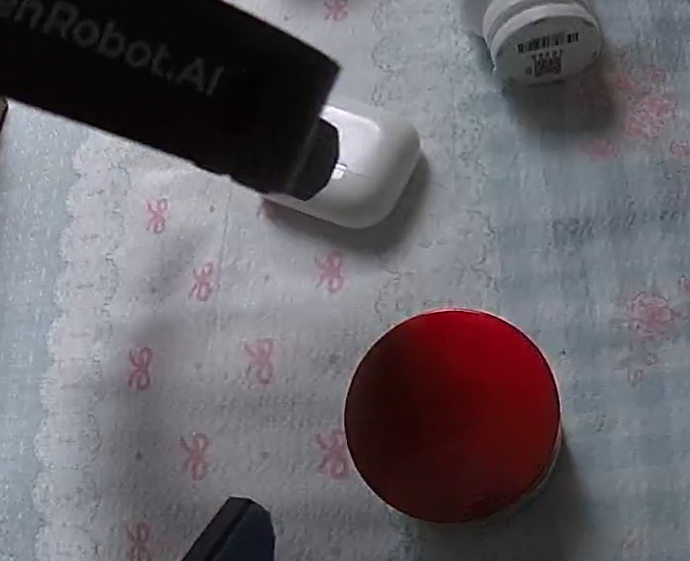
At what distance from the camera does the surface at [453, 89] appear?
approximately 21.3 cm

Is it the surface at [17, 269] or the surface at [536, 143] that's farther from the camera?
the surface at [17, 269]

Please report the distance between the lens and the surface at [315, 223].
approximately 21.0 cm

